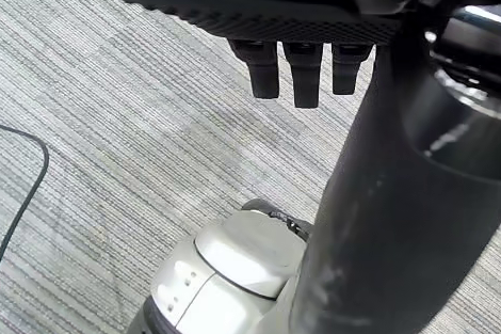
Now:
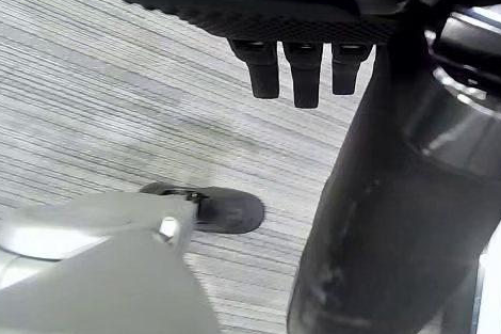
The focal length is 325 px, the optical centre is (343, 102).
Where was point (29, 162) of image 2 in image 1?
[153, 142]
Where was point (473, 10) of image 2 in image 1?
moved
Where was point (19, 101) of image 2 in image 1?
[164, 89]
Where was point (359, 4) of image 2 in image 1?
on the gripper
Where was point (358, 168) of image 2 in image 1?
on the gripper
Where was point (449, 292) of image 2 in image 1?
on the gripper
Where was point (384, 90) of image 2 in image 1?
on the gripper
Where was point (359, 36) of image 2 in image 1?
on the gripper
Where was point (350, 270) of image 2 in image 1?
on the gripper
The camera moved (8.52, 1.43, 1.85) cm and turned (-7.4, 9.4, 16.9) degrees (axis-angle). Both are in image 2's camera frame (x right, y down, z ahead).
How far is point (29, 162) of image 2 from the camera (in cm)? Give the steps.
Same point in image 1: (153, 142)
Lens distortion: small
With the camera's turn undone = (153, 142) rotated by (7.4, -9.4, -16.9) degrees = (95, 169)
Parallax in x = 95 − 29 = 66 px
Pixels from centre = 95 − 343 = -248 px
Depth = (focal length × move right − pixels from centre × move ahead) / parallax = (325 × 8.52 − (-248) × 1.85) / 66 = (2769 − (-458.8)) / 66 = 3227.8 / 66 = 48.9 cm
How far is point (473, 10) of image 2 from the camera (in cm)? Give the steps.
Same point in image 1: it moved, so can't triangulate
Depth by eye ≈ 6.6 cm
